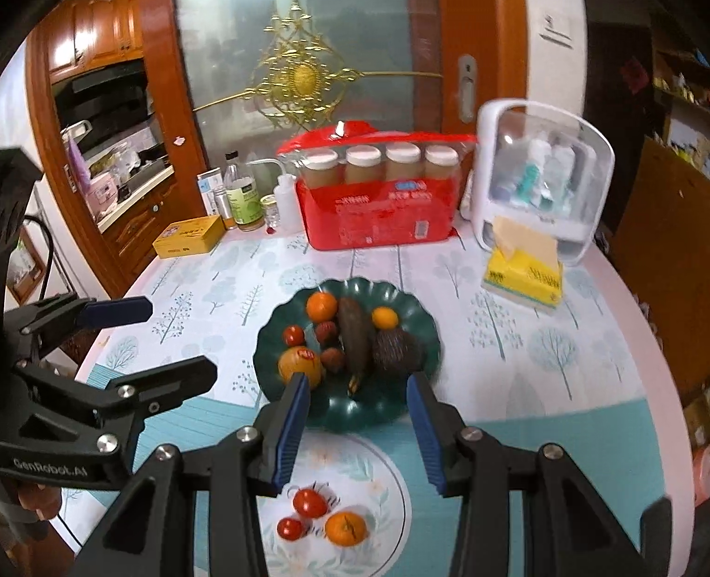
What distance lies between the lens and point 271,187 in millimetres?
621

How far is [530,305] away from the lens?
0.40m

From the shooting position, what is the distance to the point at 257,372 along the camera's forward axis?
332 millimetres

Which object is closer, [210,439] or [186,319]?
[210,439]

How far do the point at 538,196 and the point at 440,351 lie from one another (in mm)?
339

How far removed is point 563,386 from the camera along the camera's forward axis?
29.4cm

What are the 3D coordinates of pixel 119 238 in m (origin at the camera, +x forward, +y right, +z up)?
(1.075, -1.205, 0.279)

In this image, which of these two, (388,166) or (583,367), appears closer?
(583,367)

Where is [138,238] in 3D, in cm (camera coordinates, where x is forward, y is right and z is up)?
(121.5, -118.6, 29.2)

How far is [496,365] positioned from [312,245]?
0.40 metres

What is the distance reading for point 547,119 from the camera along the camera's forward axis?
365 mm

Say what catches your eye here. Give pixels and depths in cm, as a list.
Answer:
- white leaf-pattern plate (385,488): 24.2 cm
- tangerine (345,527): 18.8 cm
- dark green plate (390,406): 29.9 cm

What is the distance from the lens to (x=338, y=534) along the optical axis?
0.608 ft

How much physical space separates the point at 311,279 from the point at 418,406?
1.355 feet

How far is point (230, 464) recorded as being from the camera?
2.40 inches

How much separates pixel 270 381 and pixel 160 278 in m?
0.44

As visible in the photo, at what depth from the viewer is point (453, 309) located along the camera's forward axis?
0.42 metres

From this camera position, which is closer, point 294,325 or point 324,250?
point 294,325
